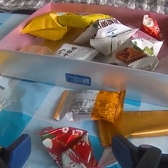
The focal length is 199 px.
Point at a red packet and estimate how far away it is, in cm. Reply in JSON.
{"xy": [72, 149], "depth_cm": 15.6}
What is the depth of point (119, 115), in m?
0.198
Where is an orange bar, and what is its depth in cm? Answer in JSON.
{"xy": [152, 125], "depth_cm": 19.1}
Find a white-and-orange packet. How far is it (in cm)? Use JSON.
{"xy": [83, 108], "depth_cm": 20.7}
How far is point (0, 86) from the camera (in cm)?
27.0
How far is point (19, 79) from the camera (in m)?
0.276
